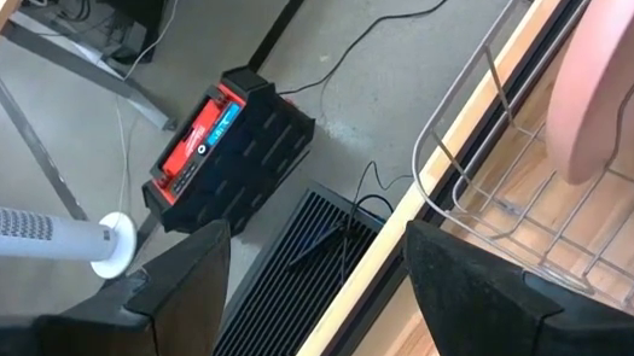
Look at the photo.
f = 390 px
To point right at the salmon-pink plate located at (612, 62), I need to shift 14.8cm right and 4.0cm up.
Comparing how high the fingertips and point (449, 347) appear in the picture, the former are higher.
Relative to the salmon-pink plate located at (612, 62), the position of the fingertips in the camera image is lower.
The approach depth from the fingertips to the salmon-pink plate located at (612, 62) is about 9.6cm.
